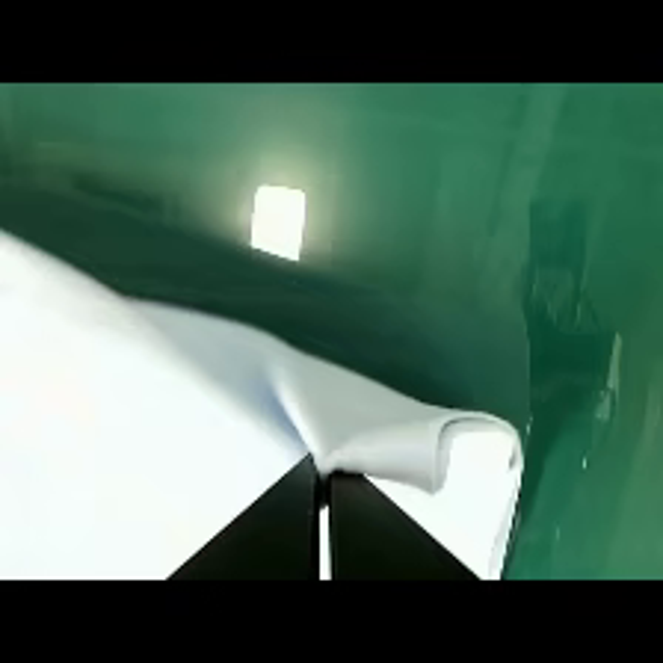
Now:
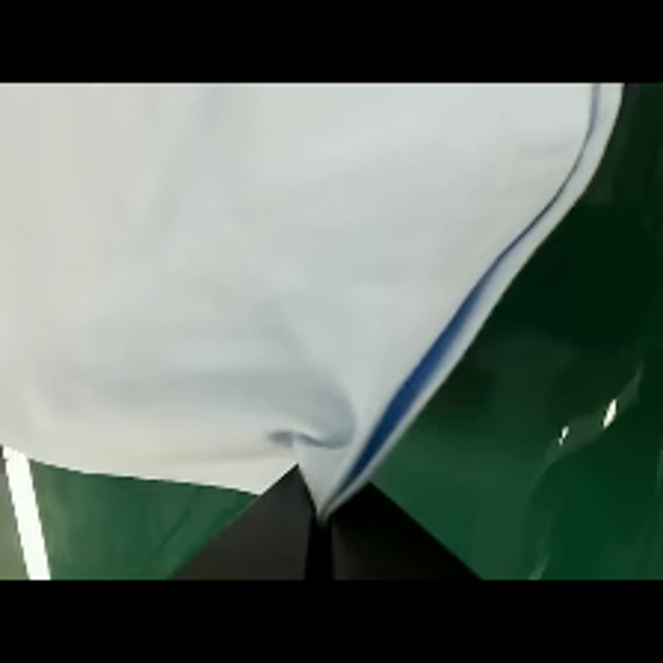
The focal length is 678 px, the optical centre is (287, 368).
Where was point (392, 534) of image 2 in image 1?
on the gripper
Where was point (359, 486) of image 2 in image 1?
on the gripper
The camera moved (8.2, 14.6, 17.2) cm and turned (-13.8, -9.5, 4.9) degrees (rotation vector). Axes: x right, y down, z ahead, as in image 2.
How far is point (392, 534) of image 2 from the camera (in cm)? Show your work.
In image 1: it moves with the camera, so can't triangulate
Depth ≈ 11.8 cm
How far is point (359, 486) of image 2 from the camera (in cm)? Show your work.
In image 1: it moves with the camera, so can't triangulate
Depth ≈ 14.3 cm
